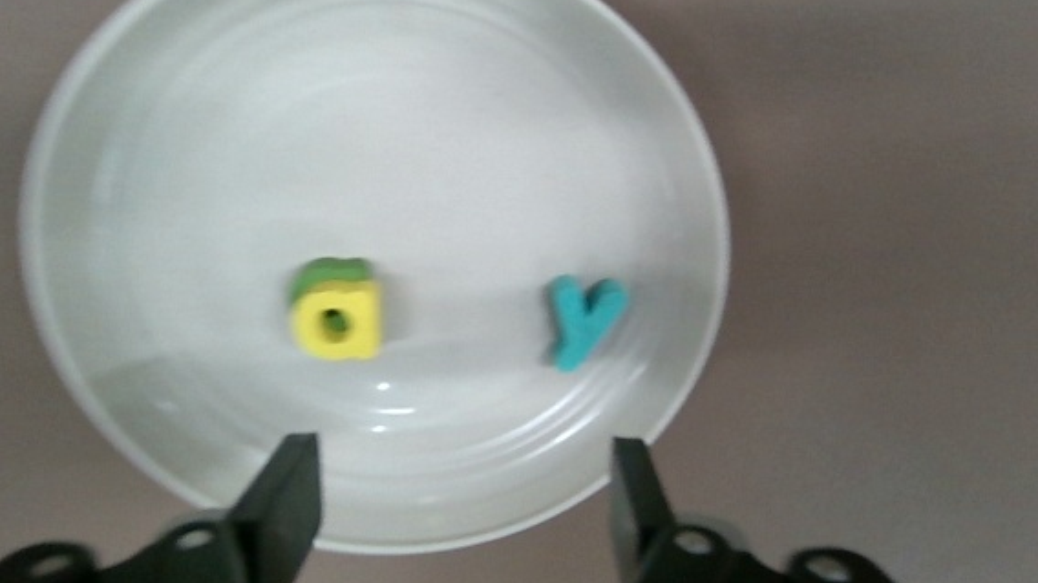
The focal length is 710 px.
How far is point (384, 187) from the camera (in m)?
0.216
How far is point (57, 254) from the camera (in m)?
0.198
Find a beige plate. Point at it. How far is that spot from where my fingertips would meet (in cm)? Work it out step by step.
Where the fingertips would meet: at (469, 470), depth ≈ 16.4 cm
Beige plate: at (147, 99), depth ≈ 19.2 cm
Ahead = object depth - fingertip depth = 19.2 - 16.4 = 2.8 cm
Right of the fingertips ≈ -9.0 cm
Down from the fingertips ≈ -9.1 cm
Total distance = √(ahead² + right² + down²) = √(2.8² + (-9.0)² + (-9.1)²) = 13.1 cm
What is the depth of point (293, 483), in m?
0.137
